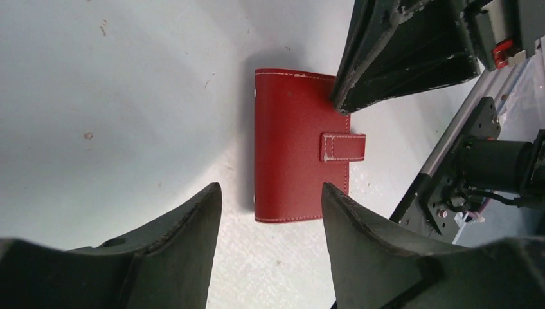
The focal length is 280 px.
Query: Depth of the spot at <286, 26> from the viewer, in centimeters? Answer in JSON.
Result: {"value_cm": 20.7}
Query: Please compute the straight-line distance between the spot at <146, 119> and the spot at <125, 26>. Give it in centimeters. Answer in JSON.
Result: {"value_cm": 5.2}
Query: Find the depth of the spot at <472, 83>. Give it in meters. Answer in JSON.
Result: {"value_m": 0.370}
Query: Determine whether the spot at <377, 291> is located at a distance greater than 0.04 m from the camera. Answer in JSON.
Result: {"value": true}
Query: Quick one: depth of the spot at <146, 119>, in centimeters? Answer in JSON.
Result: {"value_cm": 16.3}
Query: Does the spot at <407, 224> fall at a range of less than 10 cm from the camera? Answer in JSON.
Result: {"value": false}
